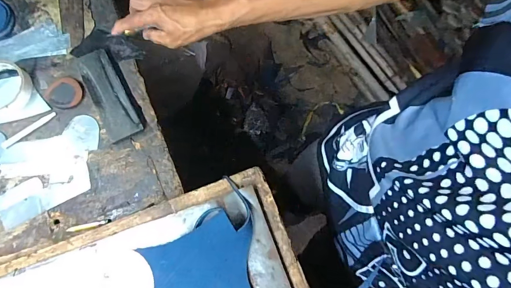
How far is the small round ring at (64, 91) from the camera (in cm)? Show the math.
Endpoints: (43, 95), (84, 95)
True size ≈ 6.3 cm
Size in the image = 84 - 43 = 41 px
Focal length ≈ 320 px
Distance = focal length · true size / size in the image = 320 · 6.3 / 41 = 49.2 cm
